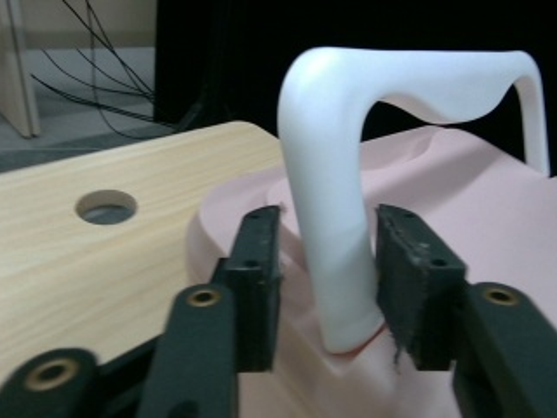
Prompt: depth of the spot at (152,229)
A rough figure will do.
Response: 0.3 meters

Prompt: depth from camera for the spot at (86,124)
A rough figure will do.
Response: 1.5 meters

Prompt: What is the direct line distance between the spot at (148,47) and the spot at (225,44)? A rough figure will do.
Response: 0.5 meters

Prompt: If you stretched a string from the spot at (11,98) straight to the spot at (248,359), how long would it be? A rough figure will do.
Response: 1.6 meters

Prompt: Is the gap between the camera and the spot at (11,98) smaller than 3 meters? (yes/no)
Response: Yes

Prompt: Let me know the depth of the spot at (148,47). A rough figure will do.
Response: 1.6 meters

